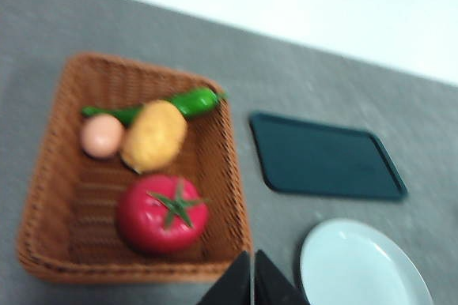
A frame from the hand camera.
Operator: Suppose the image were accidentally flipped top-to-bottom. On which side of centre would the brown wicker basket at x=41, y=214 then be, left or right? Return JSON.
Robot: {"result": "left"}
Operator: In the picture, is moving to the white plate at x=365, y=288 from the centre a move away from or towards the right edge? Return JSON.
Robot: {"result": "towards"}
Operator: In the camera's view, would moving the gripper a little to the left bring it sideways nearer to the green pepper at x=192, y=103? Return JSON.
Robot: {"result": "yes"}
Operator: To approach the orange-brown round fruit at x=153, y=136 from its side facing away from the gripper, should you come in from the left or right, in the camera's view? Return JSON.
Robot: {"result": "left"}
